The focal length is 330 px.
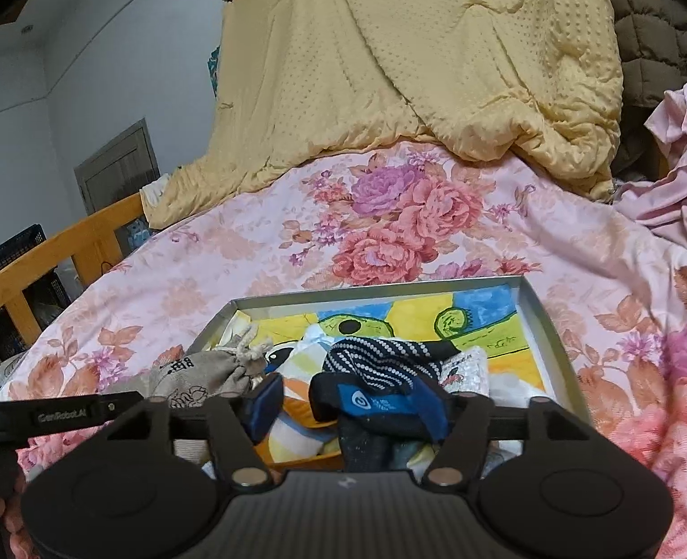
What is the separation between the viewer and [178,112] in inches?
48.26

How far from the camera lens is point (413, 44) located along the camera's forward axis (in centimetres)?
64.8

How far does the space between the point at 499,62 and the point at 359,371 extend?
0.754m

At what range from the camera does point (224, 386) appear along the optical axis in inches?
9.67

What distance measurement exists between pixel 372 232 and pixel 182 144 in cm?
123.7

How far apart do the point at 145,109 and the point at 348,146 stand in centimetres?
129.1

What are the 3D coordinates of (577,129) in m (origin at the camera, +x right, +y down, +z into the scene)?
(0.375, -0.251, 0.402)

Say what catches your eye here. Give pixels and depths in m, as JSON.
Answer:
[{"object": "dark striped sock", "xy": [380, 360], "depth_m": 0.180}, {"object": "metal tray", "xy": [542, 329], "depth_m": 0.255}]

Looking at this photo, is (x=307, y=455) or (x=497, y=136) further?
(x=497, y=136)

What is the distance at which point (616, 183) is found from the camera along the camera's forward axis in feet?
1.425

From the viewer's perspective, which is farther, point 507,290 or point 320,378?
point 507,290

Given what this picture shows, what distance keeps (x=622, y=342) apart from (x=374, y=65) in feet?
2.533

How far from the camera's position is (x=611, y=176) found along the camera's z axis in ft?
1.407

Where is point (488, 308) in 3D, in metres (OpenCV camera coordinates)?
(0.149, 0.028, 0.319)

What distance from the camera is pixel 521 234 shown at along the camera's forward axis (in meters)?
0.407

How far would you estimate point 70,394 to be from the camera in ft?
0.860

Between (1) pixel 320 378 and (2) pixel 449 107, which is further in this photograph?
(2) pixel 449 107

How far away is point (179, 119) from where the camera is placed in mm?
1241
